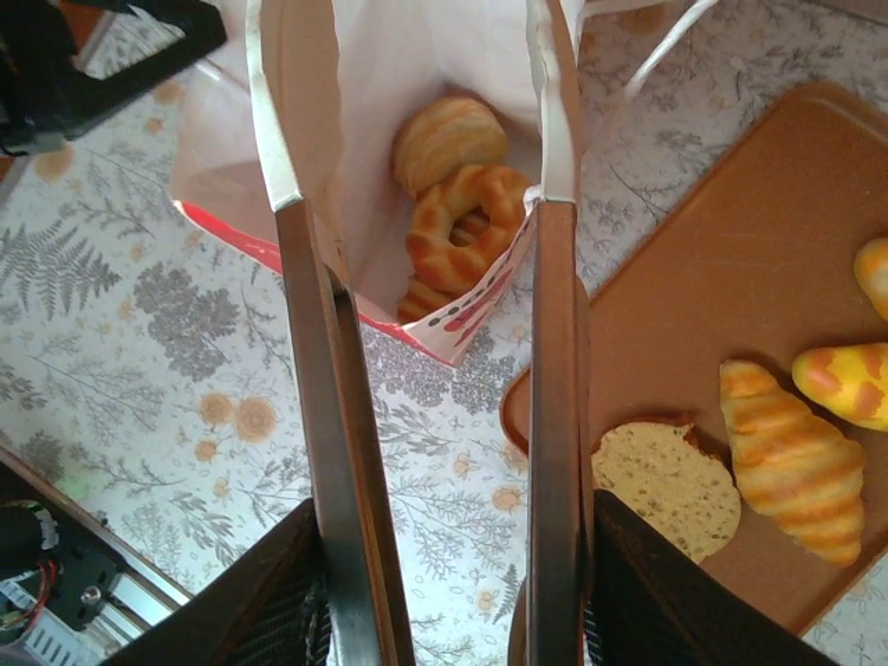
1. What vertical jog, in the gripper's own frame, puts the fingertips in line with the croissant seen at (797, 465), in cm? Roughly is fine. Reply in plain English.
The up/down offset of the croissant seen at (797, 465) from the tool axis, in the end effector's frame, is 16 cm down.
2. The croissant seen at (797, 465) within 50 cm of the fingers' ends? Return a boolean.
True
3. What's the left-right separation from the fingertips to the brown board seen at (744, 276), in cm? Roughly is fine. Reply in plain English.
The lateral offset of the brown board seen at (744, 276) from the gripper fingertips is 23 cm right.
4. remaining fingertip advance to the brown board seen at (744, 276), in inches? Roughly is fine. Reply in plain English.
Looking down the gripper's axis, the fingertips are behind the brown board seen at (744, 276) by 13 in.
